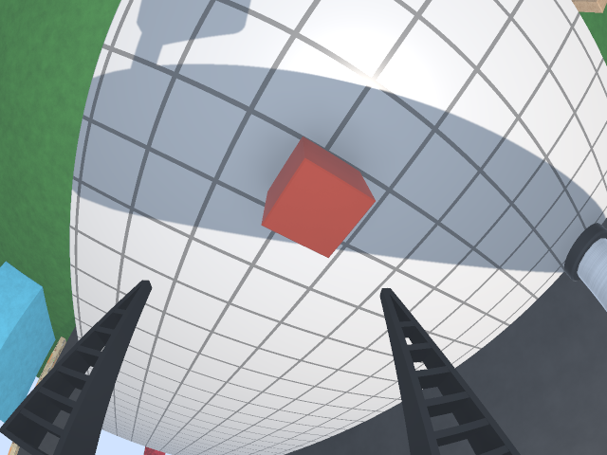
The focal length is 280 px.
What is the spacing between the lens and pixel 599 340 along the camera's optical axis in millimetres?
251

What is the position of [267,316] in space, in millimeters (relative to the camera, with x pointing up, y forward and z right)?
(-93, 288, -37)

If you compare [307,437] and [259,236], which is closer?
[259,236]

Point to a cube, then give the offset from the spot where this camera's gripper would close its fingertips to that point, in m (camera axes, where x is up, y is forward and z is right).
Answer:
[316,199], offset (0.041, 0.052, 0.024)

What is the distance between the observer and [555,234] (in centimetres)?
24.5

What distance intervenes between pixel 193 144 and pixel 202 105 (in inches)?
1.16

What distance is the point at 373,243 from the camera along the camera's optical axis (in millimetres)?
241

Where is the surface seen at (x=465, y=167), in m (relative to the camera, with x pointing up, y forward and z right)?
(0.049, 0.203, 0.132)

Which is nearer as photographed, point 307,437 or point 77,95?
point 307,437

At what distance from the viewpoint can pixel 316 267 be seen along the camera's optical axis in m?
0.253

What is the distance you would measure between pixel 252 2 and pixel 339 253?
0.678 feet

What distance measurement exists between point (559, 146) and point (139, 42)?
366 mm

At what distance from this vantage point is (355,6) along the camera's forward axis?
141 millimetres

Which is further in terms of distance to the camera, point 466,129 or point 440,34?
point 466,129

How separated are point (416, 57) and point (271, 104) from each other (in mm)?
106

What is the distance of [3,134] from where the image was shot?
780mm

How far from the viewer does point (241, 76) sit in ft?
0.543

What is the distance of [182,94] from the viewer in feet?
0.554
